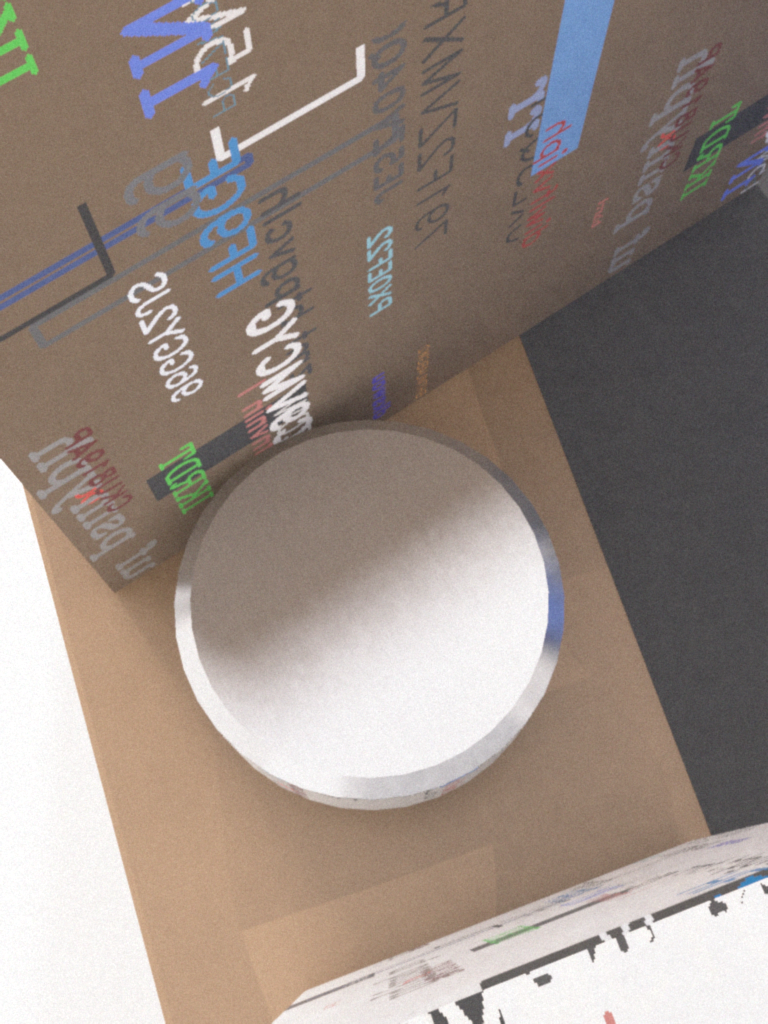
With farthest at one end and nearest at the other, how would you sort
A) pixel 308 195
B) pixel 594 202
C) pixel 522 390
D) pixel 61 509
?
pixel 522 390
pixel 594 202
pixel 61 509
pixel 308 195

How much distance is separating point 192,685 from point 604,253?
14.8cm

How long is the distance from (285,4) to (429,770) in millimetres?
151

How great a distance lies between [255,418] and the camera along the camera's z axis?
0.839 ft

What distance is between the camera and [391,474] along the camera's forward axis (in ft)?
0.870

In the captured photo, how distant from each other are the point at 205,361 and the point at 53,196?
6.6cm

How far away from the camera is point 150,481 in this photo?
0.820 feet

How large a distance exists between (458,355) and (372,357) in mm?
39

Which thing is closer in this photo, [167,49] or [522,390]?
[167,49]

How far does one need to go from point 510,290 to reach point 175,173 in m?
0.129

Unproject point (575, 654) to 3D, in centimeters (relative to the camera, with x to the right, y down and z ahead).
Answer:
(4.6, 3.4, 28.8)

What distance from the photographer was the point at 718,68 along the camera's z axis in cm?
25.0

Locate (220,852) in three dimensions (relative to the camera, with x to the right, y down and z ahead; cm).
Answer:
(-3.7, 7.8, 27.3)

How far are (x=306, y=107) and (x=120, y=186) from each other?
1.21 inches

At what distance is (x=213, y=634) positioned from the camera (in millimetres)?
254

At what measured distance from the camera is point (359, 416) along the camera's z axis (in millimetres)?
292

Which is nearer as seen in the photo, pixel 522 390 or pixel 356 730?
pixel 356 730

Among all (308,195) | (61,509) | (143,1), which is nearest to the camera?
(143,1)

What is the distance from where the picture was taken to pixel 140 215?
0.172m

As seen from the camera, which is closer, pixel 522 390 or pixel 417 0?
pixel 417 0

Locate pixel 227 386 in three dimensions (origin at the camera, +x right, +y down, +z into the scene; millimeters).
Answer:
(-31, -25, 235)

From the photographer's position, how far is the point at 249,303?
8.37 inches

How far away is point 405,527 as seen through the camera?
0.857ft
